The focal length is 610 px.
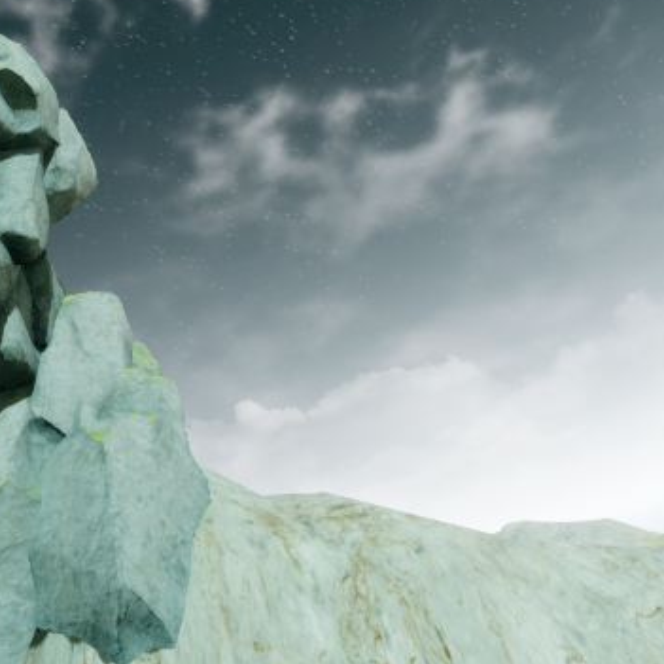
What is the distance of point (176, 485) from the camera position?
18699 millimetres

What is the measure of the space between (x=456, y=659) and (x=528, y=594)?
10.3 feet

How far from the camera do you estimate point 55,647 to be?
54.4 ft

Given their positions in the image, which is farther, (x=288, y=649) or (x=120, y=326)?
(x=120, y=326)

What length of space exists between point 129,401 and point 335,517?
7792mm

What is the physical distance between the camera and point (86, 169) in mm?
21316

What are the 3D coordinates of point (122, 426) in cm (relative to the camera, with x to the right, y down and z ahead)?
(-623, 268, 1796)

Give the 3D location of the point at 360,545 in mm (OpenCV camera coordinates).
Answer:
(790, 6317, 19030)

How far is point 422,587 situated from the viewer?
1770 cm

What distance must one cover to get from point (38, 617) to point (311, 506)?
333 inches

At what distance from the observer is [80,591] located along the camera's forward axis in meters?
16.5

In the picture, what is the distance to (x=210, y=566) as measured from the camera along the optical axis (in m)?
17.8

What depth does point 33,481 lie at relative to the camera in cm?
1787

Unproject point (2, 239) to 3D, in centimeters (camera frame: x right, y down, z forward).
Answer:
(-981, -282, 1745)

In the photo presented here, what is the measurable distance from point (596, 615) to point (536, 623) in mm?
1825

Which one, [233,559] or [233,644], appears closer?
[233,644]

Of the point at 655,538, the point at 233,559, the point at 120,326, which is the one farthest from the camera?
the point at 655,538

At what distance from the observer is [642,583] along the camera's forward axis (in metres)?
18.7

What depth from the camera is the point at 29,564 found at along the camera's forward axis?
17.2 metres

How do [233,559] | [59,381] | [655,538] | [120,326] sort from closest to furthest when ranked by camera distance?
[233,559], [59,381], [120,326], [655,538]

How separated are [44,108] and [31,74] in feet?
4.00

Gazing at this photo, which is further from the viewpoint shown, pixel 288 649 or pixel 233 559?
pixel 233 559

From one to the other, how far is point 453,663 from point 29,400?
1412 cm
